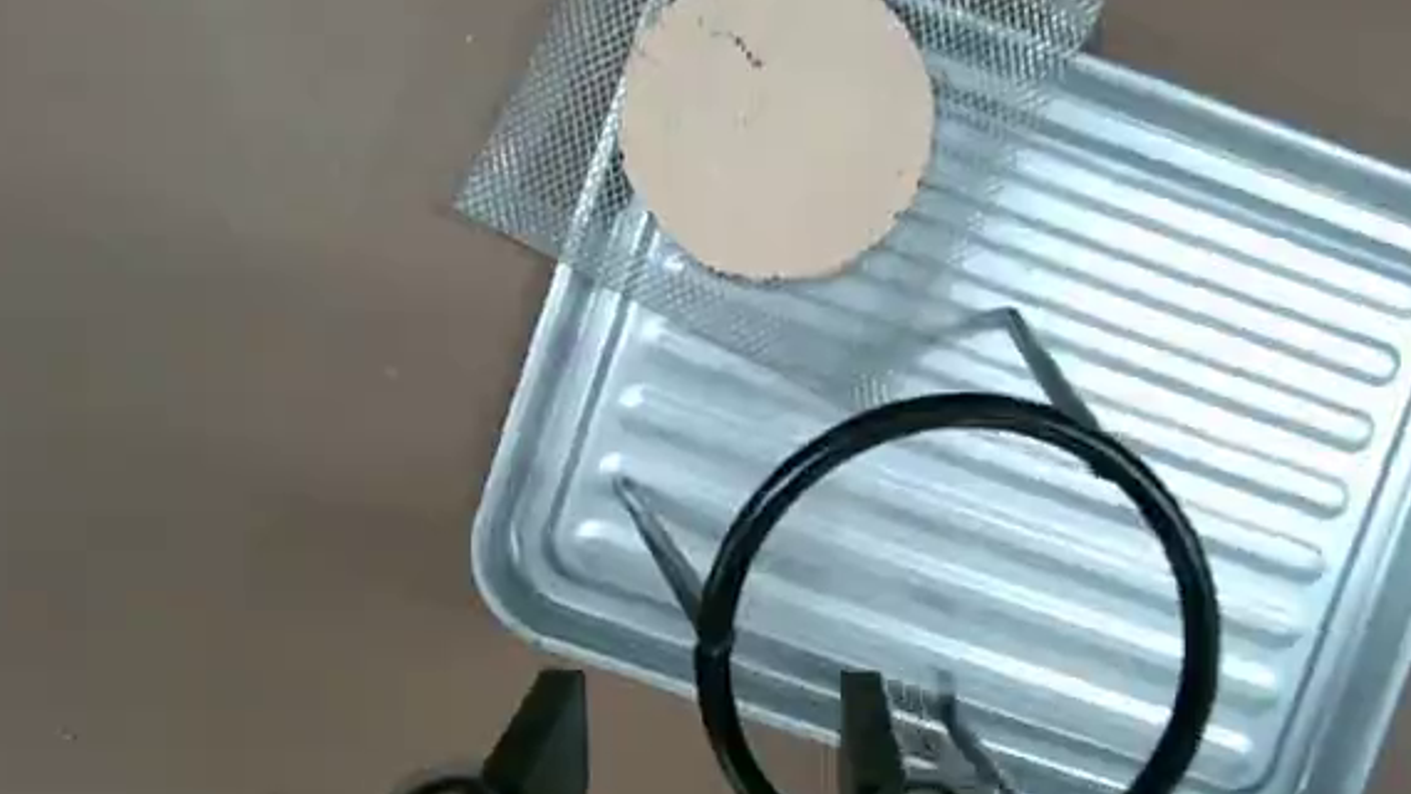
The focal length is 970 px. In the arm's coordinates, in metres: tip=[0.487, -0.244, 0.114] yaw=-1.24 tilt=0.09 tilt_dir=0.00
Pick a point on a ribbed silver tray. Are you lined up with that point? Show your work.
Ribbed silver tray: pixel (1357, 368)
Spot straight below the gripper: (721, 655)
Gap right in the image ≈ 0.177 m
Gap up in the image ≈ 0.057 m
Image right, in the arm's axes = (cos(yaw), sin(yaw)) = (cos(-1.24), sin(-1.24)) = (0.325, -0.946)
Image up, in the arm's axes = (-sin(yaw), cos(yaw)) = (0.946, 0.325)
Move = gap right * image right + gap up * image up = 0.177 * (0.325, -0.946) + 0.057 * (0.946, 0.325) = (0.111, -0.149) m
New position = tip + move = (0.487, -0.244) + (0.111, -0.149) = (0.598, -0.393) m
Length of the move = sqrt(0.111^2 + (-0.149)^2) = 0.186 m
Lined up (within 0.02 m)? 0.186 >= 0.02, so no
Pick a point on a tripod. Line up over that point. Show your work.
Tripod: pixel (948, 628)
Spot straight below the gripper: (721, 655)
Gap right in the image ≈ 0.062 m
Gap up in the image ≈ -0.018 m (measured in the arm's xy plane; from this camera angle, the point appears above the landing spot)
Image right, in the arm's axes = (cos(yaw), sin(yaw)) = (cos(-1.24), sin(-1.24)) = (0.325, -0.946)
Image up, in the arm's axes = (-sin(yaw), cos(yaw)) = (0.946, 0.325)
Move = gap right * image right + gap up * image up = 0.062 * (0.325, -0.946) + (-0.018) * (0.946, 0.325) = (0.003, -0.065) m
New position = tip + move = (0.487, -0.244) + (0.003, -0.065) = (0.490, -0.309) m
Length of the move = sqrt(0.003^2 + (-0.065)^2) = 0.065 m
Lined up to begin with (within 0.02 m)? 0.065 >= 0.02, so no
